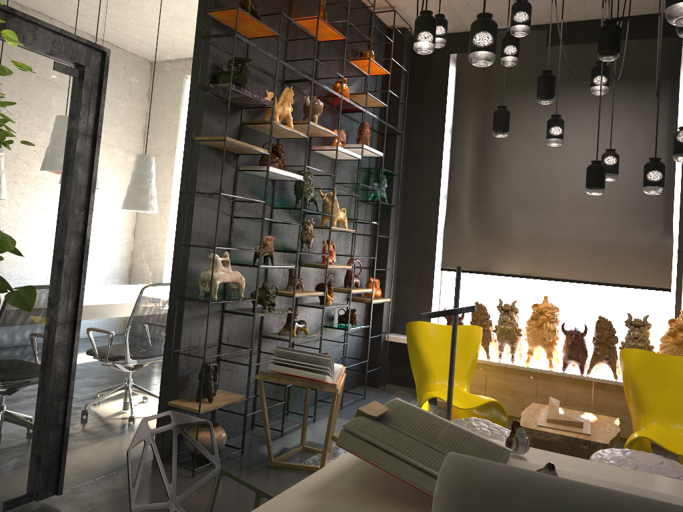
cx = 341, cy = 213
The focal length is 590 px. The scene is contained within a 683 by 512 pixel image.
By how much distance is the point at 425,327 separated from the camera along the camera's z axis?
4956mm

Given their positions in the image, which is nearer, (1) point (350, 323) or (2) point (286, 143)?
(2) point (286, 143)

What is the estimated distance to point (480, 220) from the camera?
623cm

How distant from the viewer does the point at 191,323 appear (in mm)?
3870

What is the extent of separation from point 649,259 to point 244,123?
3.92 m

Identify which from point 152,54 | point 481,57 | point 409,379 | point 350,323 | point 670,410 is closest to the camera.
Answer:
point 152,54

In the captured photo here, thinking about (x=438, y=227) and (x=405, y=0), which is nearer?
(x=405, y=0)

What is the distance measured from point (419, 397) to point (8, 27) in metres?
3.85

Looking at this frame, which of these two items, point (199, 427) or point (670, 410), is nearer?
point (199, 427)

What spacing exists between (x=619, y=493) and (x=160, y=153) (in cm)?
313

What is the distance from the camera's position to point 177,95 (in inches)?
148

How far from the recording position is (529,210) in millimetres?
6015

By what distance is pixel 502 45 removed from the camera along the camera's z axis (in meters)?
4.10

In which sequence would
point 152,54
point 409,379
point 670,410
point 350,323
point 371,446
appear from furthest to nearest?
point 409,379
point 350,323
point 670,410
point 152,54
point 371,446

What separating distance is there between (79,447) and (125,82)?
2.04m

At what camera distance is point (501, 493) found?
119 cm

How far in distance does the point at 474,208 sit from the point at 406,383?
2043mm

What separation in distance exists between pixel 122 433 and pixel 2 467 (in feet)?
2.37

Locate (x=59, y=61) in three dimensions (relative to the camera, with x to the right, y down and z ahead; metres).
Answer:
(-1.45, -0.78, 3.02)

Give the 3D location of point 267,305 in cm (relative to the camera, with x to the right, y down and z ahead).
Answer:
(-52, 65, 413)

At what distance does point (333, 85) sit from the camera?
17.5 feet

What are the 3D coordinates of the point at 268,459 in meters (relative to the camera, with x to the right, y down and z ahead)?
(-0.48, 1.60, 3.85)

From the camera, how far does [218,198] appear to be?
13.3ft
